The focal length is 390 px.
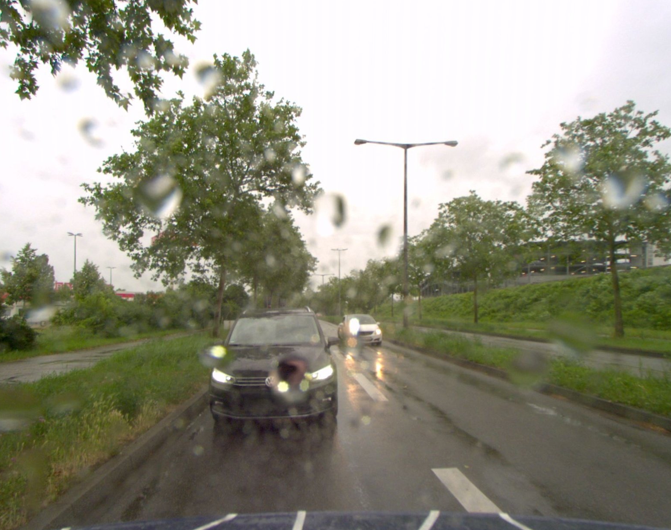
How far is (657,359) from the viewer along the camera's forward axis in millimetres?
14394

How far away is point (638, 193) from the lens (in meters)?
17.6

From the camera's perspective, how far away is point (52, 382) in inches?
316

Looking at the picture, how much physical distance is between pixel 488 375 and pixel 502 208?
91.2 feet

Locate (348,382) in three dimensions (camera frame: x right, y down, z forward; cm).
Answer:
(27, 272, 886)

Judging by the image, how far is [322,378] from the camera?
5.13 meters

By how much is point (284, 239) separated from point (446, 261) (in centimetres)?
1310

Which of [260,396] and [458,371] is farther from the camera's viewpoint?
[458,371]

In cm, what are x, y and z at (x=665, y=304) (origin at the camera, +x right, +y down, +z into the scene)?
(2422, 317, 3124)

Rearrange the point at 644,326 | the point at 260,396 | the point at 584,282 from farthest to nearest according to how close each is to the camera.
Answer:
the point at 584,282 → the point at 644,326 → the point at 260,396

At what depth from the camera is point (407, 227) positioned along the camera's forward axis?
68.1 ft

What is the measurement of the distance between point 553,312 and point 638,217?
29.4 meters

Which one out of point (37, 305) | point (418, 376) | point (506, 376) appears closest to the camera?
point (506, 376)

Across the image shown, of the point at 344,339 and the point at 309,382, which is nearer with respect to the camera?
the point at 309,382

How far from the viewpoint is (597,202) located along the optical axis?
712 inches

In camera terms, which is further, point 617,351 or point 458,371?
point 617,351

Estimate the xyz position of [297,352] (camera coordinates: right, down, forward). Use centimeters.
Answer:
(-58, 129, 568)

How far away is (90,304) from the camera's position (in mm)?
20757

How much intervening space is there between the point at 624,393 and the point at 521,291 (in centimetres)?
5786

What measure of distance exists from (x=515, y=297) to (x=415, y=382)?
176ft

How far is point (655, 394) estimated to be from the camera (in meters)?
6.47

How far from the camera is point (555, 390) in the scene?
7.04m

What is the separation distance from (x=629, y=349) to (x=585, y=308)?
1122 inches
